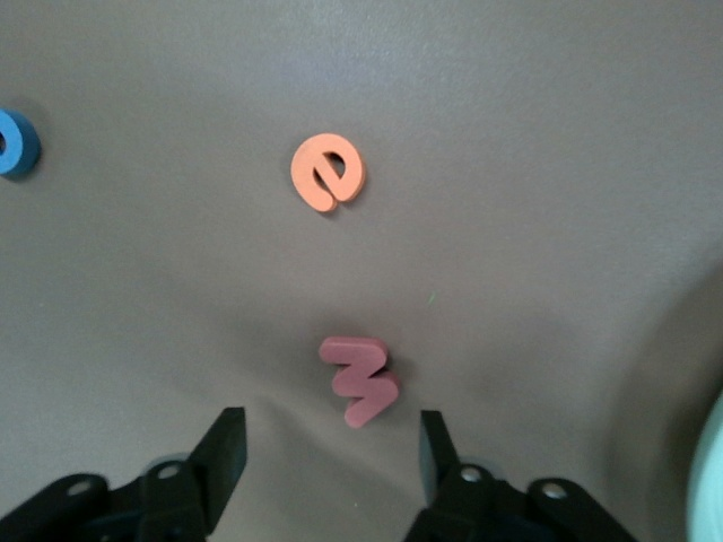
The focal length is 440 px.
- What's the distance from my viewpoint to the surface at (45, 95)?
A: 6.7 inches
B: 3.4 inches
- A
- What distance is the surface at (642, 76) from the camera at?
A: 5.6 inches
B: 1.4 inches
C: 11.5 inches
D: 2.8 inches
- A
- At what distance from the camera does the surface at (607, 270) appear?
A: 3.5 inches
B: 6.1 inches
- B
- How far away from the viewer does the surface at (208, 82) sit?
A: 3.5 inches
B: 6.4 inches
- B
